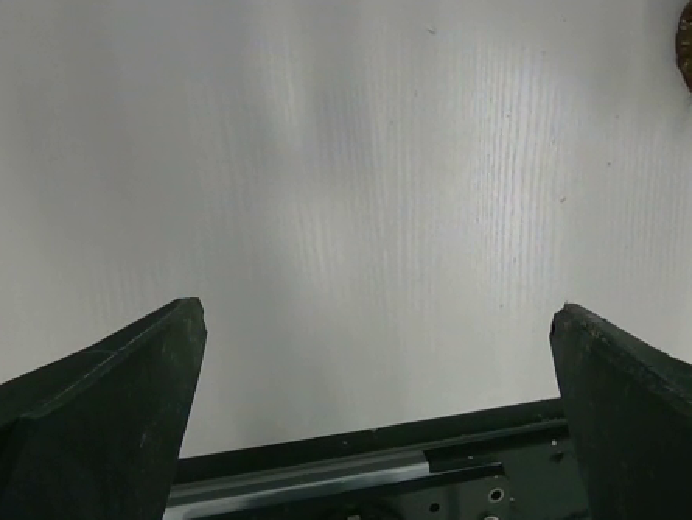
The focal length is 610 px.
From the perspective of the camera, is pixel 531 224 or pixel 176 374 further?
pixel 531 224

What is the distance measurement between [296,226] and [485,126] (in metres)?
0.111

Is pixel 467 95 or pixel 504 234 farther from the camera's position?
pixel 504 234

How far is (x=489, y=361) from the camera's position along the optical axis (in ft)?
1.173

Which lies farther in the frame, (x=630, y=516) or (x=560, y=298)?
(x=560, y=298)

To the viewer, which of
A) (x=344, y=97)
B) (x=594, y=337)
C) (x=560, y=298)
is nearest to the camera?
(x=594, y=337)

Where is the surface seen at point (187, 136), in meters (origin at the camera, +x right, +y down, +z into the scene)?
(-0.075, -0.059, 0.289)

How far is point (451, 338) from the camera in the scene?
348 mm

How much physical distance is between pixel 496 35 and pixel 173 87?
0.526 ft

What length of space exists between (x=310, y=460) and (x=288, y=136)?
0.614 ft

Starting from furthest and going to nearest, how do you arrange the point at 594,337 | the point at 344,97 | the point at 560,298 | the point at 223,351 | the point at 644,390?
the point at 560,298 → the point at 223,351 → the point at 344,97 → the point at 594,337 → the point at 644,390

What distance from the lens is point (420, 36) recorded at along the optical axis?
0.293 metres

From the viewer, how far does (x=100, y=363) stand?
104 mm

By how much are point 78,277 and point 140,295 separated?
30mm

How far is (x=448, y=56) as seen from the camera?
29.9 cm

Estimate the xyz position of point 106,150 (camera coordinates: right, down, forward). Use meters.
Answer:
(-0.111, -0.051, 0.284)

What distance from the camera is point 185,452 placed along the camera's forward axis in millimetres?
340

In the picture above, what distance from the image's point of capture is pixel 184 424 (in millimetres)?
139

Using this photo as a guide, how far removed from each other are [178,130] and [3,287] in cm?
11.3

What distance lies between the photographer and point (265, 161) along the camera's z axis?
29.9 cm

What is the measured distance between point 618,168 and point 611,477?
26.3cm

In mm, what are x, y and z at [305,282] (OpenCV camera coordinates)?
(-21, 12, 322)

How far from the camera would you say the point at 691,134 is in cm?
33.5
